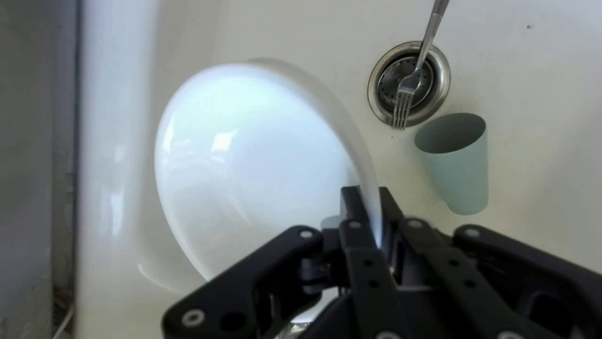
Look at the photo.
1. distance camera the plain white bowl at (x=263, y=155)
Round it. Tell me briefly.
20 cm, roughly.
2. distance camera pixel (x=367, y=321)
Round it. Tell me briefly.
7 cm, roughly.
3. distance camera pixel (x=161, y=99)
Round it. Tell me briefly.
41 cm, roughly.
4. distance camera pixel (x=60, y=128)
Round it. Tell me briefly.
41 cm, roughly.
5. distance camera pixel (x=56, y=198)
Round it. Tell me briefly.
44 cm, roughly.
